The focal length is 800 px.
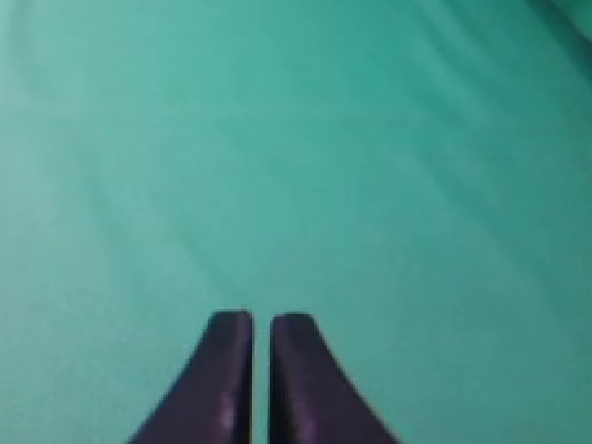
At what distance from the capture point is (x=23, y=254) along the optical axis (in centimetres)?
32.0

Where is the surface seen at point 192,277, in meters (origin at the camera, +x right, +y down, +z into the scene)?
(-0.041, 0.022, 0.325)

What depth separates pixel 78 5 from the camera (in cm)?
46.4

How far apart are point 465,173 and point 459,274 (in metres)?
0.069

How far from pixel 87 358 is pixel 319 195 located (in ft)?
0.432

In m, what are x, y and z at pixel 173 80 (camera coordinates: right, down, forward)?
(-0.065, -0.074, 0.422)

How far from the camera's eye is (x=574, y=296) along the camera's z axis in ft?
1.157

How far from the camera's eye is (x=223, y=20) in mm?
475

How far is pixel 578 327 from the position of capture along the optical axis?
1.118ft

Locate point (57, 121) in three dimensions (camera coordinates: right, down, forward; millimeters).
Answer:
(-114, -48, 383)

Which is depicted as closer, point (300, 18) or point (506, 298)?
point (506, 298)

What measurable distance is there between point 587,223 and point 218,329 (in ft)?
1.025

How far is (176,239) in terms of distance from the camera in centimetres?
33.8

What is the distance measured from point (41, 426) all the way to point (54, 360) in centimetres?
2.6

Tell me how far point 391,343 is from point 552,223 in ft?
0.377

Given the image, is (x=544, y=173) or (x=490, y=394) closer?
(x=490, y=394)

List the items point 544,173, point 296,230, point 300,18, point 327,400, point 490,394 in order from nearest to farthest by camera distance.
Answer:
1. point 327,400
2. point 490,394
3. point 296,230
4. point 544,173
5. point 300,18

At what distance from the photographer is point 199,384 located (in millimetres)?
97

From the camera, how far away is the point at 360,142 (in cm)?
40.7

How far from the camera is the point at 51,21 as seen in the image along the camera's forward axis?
446 mm

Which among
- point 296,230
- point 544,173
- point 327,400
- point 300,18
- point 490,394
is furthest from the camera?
point 300,18

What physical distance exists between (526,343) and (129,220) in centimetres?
16.7

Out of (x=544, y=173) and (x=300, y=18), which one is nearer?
(x=544, y=173)
